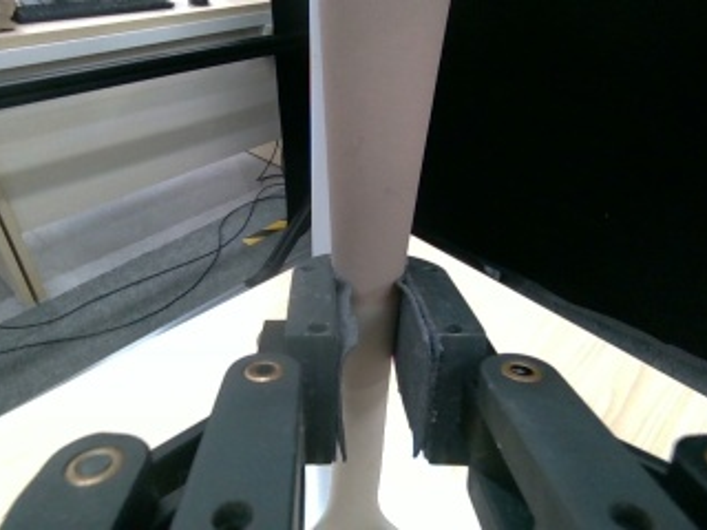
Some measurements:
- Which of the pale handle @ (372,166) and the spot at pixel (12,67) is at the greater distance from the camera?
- The spot at pixel (12,67) is the farther one.
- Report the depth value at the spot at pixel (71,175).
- Its depth is about 136.2 centimeters.
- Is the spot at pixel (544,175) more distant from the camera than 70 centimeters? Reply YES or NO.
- YES
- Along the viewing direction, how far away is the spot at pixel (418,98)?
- It's 7.5 centimeters away.
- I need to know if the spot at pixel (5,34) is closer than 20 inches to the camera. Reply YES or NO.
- NO
